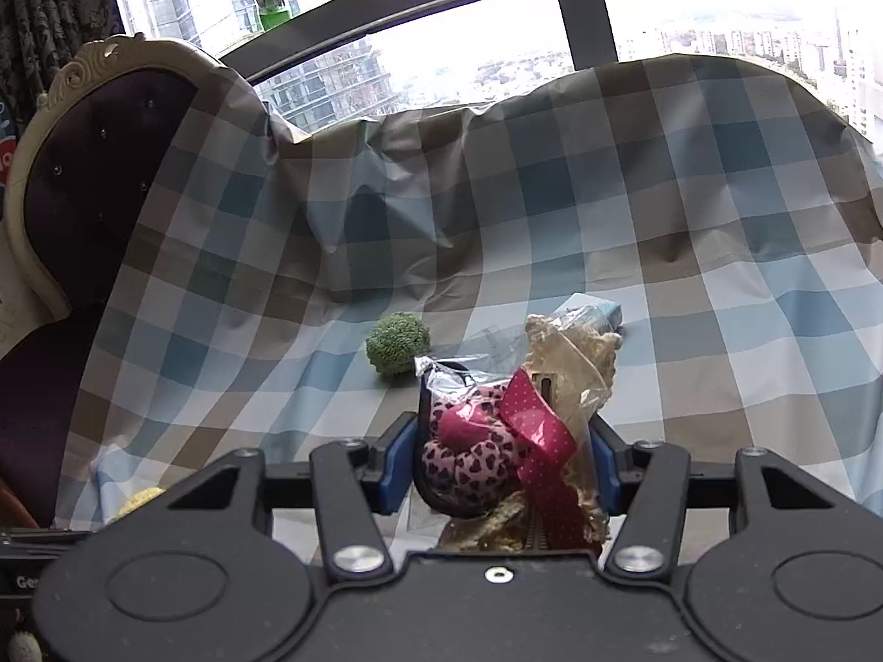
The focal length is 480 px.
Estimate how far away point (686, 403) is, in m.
0.348
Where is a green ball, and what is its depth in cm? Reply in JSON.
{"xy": [398, 339], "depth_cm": 45.5}
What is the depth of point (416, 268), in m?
0.615
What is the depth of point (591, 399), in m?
0.121
